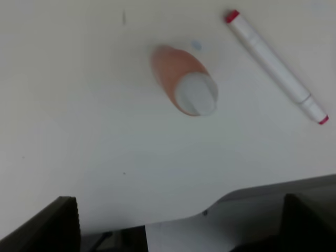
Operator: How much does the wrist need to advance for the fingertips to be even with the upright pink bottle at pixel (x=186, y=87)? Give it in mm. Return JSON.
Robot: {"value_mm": 153}
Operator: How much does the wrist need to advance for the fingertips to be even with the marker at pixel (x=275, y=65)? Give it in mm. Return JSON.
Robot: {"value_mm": 171}
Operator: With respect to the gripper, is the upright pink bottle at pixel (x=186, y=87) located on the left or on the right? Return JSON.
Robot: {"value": "right"}
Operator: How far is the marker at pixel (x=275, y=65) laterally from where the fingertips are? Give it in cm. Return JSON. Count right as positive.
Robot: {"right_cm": 9}
